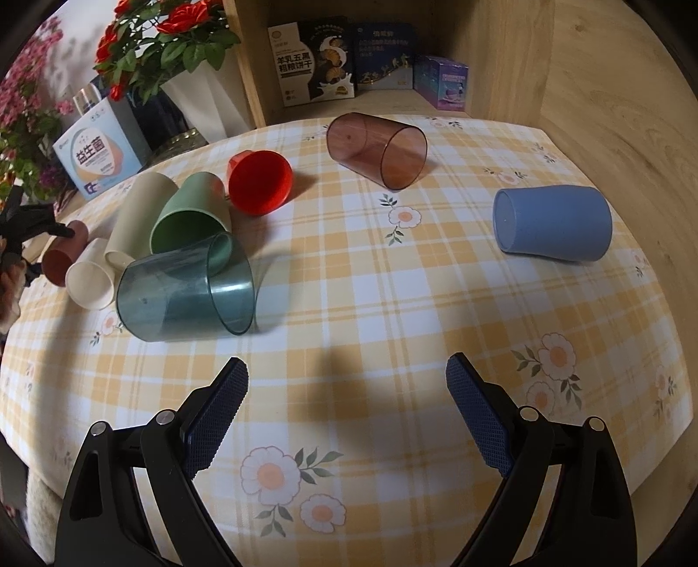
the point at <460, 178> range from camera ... 0.27 metres.
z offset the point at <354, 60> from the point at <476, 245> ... 0.27 metres.
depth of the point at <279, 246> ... 0.23 metres.
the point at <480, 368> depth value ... 0.16 metres.
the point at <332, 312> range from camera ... 0.19 metres.
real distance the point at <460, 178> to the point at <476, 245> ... 0.11 metres.
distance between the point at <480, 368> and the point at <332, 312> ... 0.11 metres.
